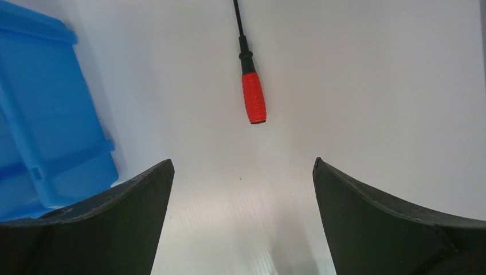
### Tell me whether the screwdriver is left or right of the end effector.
Right!

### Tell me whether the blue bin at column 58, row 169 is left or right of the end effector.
Left!

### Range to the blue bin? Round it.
The camera is 23 cm from the blue bin.

